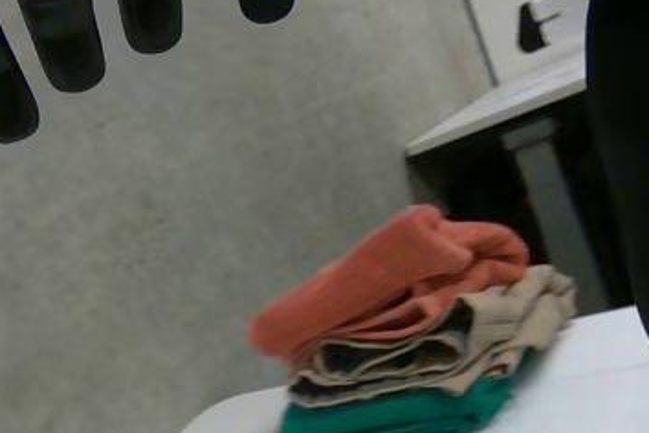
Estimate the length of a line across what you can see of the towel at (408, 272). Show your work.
Real size ≈ 23.7 cm
Edges: (261, 351), (499, 225)
Size in the image = √((499 − 261)² + (351 − 225)²) = 269 px
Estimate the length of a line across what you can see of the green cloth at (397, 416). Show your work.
Real size ≈ 19.9 cm
Edges: (281, 432), (503, 402)
Size in the image = √((503 − 281)² + (432 − 402)²) = 224 px
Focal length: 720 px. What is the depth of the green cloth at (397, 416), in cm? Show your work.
Depth = focal length × real size ÷ size in the image = 720 × 19.9 ÷ 224 = 64.0 cm
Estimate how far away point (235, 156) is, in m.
1.148
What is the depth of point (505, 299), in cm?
57.4
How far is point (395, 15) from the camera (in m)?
1.910
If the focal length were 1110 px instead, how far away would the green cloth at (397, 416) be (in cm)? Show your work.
Depth = focal length × real size ÷ size in the image = 1110 × 19.9 ÷ 224 = 98.6 cm
